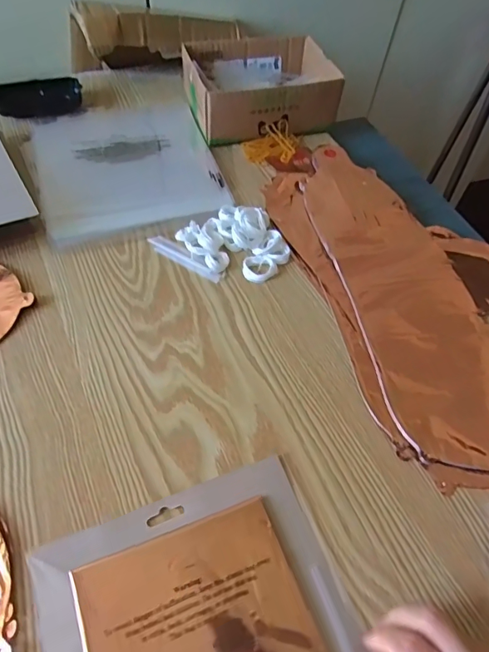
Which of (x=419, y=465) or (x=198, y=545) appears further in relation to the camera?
(x=419, y=465)

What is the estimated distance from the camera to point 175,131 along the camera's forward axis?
0.618m

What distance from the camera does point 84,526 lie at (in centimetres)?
34.3

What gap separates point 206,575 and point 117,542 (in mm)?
68

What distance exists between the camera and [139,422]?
392mm

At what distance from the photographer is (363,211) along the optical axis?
53.6cm

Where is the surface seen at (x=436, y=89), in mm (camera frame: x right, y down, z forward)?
(495, -611, 1212)

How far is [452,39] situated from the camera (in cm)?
110.6

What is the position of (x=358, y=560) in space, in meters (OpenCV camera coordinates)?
(0.083, 0.171, 0.342)

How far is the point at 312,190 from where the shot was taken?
55.7 cm

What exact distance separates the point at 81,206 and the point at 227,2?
62.0 centimetres

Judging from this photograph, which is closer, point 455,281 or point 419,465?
point 419,465

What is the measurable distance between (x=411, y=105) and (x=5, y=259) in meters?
1.188

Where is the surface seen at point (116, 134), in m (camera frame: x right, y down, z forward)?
(-0.165, -0.247, 0.605)

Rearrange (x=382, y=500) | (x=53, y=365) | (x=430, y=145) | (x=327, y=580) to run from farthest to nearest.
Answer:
1. (x=430, y=145)
2. (x=53, y=365)
3. (x=382, y=500)
4. (x=327, y=580)

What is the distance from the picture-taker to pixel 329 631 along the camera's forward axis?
311 mm

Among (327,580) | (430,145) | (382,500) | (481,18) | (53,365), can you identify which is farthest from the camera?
(430,145)

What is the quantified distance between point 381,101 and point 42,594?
4.589 feet

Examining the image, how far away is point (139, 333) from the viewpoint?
1.450ft

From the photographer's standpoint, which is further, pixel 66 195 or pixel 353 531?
pixel 66 195

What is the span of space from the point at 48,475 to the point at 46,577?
73 millimetres

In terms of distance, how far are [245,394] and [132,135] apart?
390mm

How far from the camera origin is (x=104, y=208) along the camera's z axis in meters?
0.536
